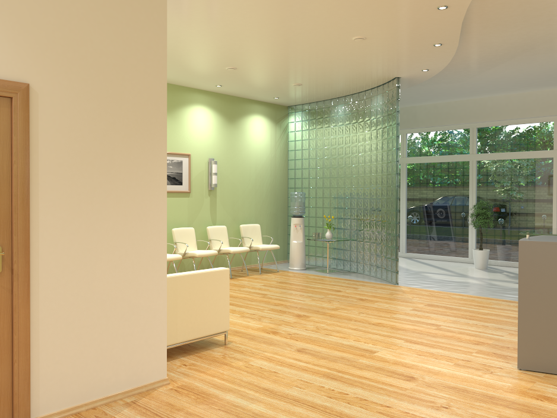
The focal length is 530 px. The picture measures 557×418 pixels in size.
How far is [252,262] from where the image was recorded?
10.6 meters

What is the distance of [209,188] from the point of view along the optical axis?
9.63 meters

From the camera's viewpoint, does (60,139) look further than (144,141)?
No

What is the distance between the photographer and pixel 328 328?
5.76 meters

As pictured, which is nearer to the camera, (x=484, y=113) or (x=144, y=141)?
(x=144, y=141)

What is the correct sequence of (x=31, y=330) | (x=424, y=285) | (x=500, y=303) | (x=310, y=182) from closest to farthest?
(x=31, y=330) → (x=500, y=303) → (x=424, y=285) → (x=310, y=182)

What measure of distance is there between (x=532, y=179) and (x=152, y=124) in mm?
8963

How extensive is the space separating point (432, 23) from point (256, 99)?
509cm

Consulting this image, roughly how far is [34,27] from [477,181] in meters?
9.91

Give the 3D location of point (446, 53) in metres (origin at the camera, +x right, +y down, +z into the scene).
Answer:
(2.25, -2.08, 7.07)

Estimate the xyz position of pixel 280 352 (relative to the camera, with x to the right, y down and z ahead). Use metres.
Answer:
(0.02, 1.32, 4.86)

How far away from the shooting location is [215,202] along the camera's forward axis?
978 cm

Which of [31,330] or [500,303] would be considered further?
[500,303]

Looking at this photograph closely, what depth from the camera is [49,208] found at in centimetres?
331

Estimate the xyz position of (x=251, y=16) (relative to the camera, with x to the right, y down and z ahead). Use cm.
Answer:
(-29, -205, 558)

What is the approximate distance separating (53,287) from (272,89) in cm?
678

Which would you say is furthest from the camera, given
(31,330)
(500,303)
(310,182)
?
(310,182)

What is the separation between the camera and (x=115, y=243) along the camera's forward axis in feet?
12.0

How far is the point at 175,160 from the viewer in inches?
357

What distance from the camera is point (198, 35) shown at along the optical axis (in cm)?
627

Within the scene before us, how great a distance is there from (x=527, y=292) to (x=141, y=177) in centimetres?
323

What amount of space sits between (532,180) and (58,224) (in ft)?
31.8

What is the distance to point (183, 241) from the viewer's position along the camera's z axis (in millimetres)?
8969
